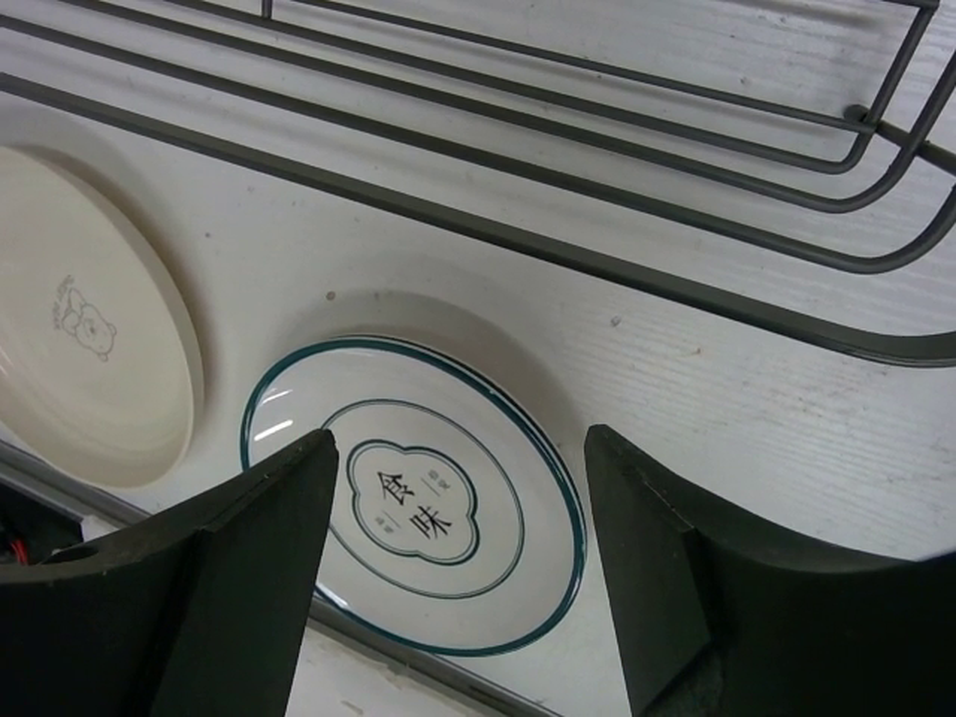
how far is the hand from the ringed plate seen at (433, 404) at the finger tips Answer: 11 centimetres.
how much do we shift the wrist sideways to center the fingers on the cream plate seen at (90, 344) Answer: Left by 22 centimetres.
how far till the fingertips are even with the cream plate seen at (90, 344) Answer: 15 centimetres.
